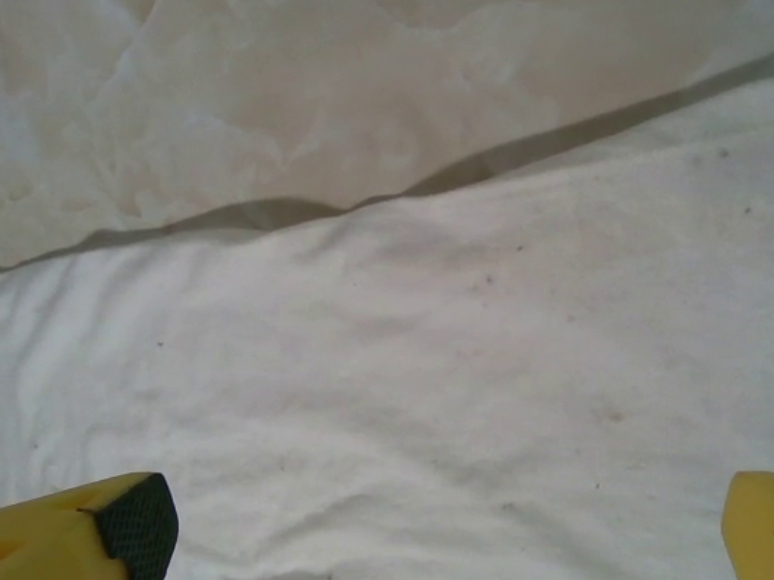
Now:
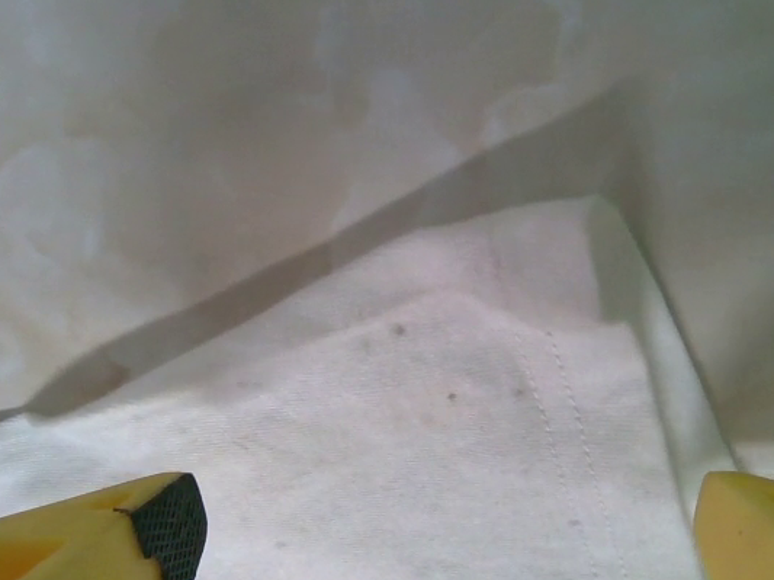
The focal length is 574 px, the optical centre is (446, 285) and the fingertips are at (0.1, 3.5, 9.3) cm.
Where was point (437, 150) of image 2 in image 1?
out of view
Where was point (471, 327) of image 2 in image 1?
out of view
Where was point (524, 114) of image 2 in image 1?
out of view
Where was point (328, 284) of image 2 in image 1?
[685, 111]
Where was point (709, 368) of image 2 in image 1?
out of view
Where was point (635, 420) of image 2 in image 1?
out of view
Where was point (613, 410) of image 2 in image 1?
out of view
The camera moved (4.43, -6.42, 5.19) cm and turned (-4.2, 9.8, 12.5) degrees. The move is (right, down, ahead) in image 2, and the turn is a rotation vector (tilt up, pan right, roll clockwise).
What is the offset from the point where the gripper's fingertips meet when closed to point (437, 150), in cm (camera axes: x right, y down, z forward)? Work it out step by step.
In image 1: out of view, so can't triangulate
Depth ≈ 8.8 cm
Right of the camera = (x - centre x) · depth / focal length = (437 - 446) · 8.8 / 574 = -0.1 cm
Down from the camera = (y - centre y) · depth / focal length = (150 - 285) · 8.8 / 574 = -2.1 cm
Offset = (right, down, depth) - fingertips = (-0.1, -2.1, 8.8) - (0.1, 3.5, 9.3) = (-0.2, -5.6, -0.5) cm
Would closing now pinch that exact spot? no
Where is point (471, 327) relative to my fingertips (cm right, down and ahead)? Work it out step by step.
In image 1: out of view, so can't triangulate
Depth ≈ 9.8 cm
Right of the camera = (x - centre x) · depth / focal length = (471 - 446) · 9.8 / 574 = 0.4 cm
Down from the camera = (y - centre y) · depth / focal length = (327 - 285) · 9.8 / 574 = 0.7 cm
Offset = (right, down, depth) - fingertips = (0.4, 0.7, 9.8) - (0.1, 3.5, 9.3) = (0.3, -2.8, 0.5) cm
Would closing now pinch that exact spot? no
